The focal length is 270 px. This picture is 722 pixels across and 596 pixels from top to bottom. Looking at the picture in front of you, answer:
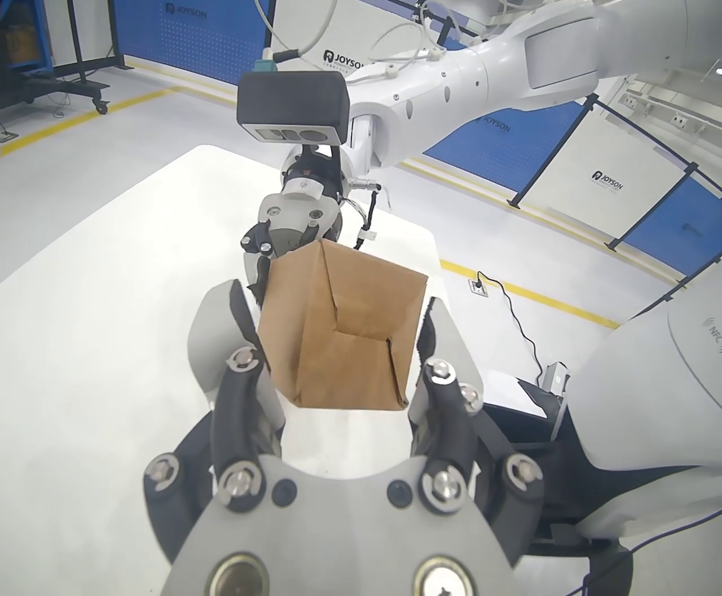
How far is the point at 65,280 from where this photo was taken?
0.296 m

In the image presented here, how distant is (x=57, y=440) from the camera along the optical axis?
203mm

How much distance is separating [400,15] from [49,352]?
3.127m

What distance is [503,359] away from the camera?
136.7cm

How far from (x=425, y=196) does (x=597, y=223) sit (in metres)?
2.415

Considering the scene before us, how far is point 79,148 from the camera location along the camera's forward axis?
1454 millimetres

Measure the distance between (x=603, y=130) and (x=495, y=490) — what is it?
3.812m

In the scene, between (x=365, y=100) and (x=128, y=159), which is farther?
(x=128, y=159)

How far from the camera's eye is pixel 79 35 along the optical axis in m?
1.974

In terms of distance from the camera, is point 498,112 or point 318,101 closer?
point 318,101

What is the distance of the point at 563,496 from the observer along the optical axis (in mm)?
545

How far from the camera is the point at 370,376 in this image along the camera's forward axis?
0.144 meters

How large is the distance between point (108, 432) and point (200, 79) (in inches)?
140.15

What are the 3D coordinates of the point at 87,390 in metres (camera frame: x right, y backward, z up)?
(-0.239, -0.235, -0.081)

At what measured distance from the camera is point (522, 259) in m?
2.184

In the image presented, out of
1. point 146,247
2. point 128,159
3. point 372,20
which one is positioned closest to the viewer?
point 146,247

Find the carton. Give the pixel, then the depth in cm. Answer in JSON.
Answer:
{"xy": [344, 333], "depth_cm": 13.9}

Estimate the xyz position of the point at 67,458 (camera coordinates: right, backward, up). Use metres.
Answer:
(-0.226, -0.199, -0.126)
